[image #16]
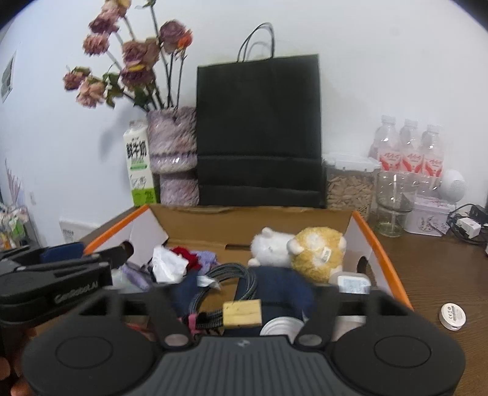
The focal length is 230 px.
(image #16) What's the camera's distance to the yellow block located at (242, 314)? ~17.7 cm
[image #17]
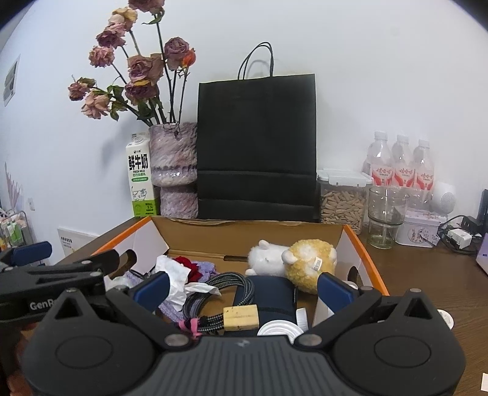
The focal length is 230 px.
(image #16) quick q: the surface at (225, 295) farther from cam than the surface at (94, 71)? No
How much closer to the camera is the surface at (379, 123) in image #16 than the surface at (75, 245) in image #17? 50.2 cm
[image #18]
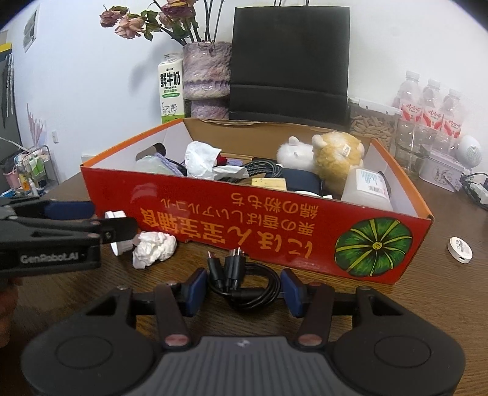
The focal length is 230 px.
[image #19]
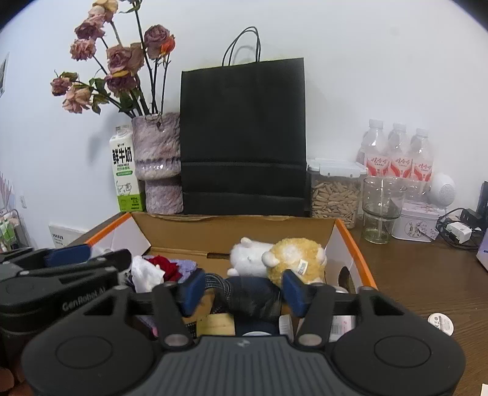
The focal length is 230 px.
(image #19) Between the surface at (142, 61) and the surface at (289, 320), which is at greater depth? The surface at (142, 61)
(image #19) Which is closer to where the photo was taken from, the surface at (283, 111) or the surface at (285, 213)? The surface at (283, 111)
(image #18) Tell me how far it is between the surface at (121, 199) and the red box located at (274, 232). ~14.8 cm
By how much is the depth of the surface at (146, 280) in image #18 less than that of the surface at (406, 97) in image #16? 20.4 cm
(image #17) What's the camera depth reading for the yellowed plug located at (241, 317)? ~19.3 cm
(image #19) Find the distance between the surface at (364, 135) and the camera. ~44.7 cm
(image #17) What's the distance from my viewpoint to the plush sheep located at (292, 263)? ~22.5 cm
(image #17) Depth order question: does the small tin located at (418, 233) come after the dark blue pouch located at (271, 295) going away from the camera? Yes
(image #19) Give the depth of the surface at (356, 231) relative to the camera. ~42.3 cm
